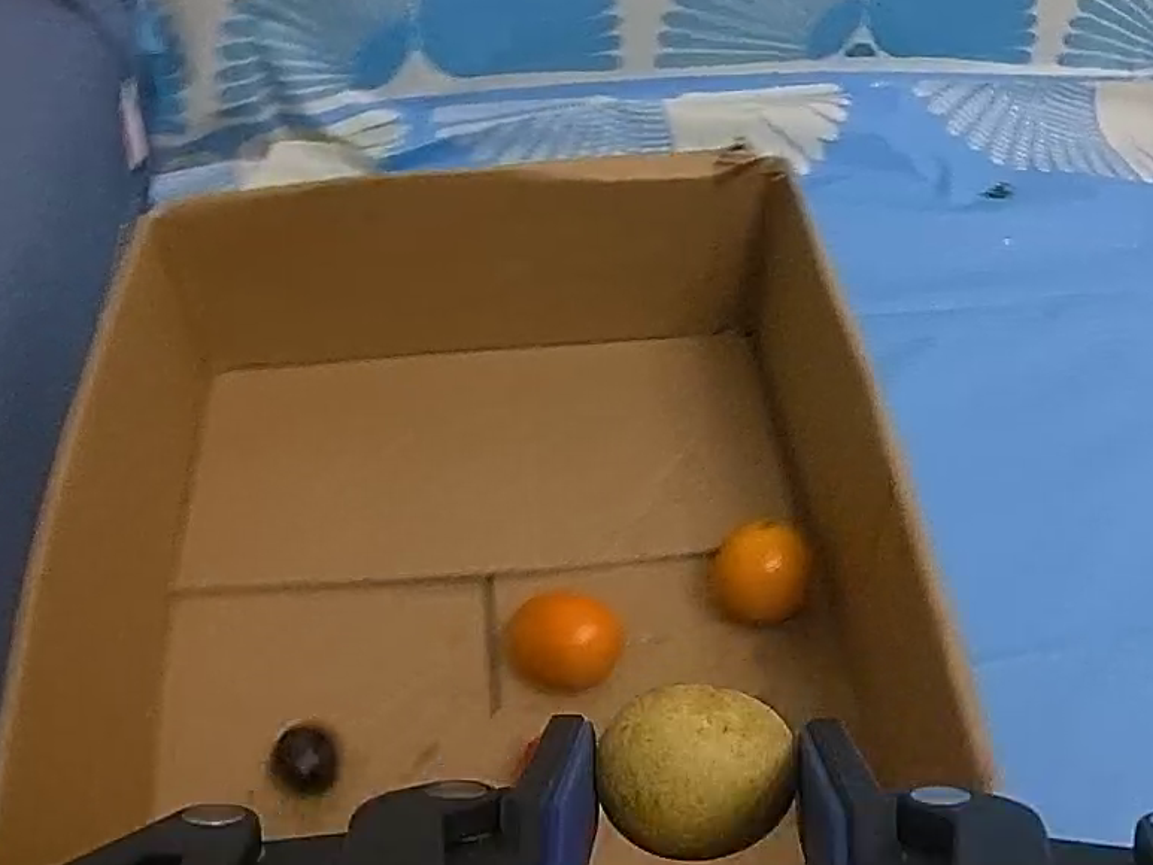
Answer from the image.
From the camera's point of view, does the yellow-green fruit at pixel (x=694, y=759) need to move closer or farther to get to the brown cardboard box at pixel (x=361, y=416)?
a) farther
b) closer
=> a) farther
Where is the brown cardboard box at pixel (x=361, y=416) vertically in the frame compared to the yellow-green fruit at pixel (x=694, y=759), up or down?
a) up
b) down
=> a) up
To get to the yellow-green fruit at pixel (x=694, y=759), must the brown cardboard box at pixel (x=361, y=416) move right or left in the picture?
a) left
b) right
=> b) right
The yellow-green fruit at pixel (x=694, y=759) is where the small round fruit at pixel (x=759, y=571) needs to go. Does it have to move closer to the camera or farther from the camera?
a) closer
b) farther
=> a) closer
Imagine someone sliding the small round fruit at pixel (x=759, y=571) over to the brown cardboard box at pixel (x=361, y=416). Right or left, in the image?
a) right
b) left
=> b) left
